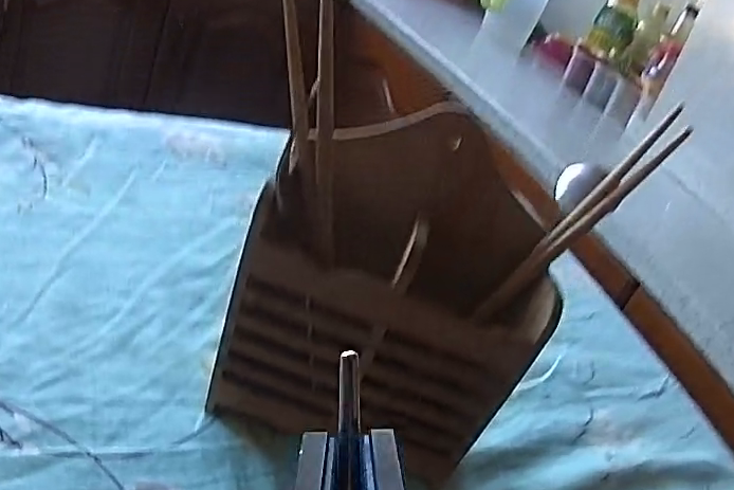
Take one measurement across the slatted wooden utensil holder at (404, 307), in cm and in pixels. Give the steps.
Real size ≈ 14.5 cm
Opposite edges: (250, 231), (552, 331)
Size in the image = √((552 − 250)² + (331 − 231)²) = 318 px
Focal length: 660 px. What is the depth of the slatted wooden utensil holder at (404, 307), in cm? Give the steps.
Depth = focal length × real size / size in the image = 660 × 14.5 / 318 = 30.1 cm
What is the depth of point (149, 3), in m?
1.16
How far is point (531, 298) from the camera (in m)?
0.32
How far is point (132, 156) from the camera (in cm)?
52.9
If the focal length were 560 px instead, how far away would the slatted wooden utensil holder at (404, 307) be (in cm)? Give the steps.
Depth = focal length × real size / size in the image = 560 × 14.5 / 318 = 25.5 cm
